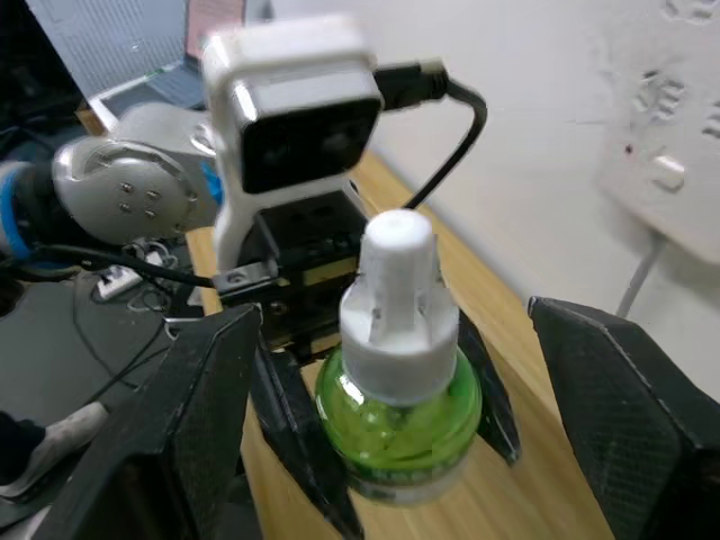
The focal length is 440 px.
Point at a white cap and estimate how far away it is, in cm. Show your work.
Location: (398, 309)
Edges: (340, 307), (457, 307)
Span in the image = 457 - 340 = 117 px
True span: about 2.5 cm
Distance from the camera = focal length * true span / span in the image = 440 * 2.5 / 117 = 9.4 cm
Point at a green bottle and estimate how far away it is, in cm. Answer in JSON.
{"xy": [398, 398], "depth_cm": 10.0}
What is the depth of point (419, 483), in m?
0.106
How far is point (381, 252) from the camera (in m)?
0.082
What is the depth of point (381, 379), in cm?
9.7
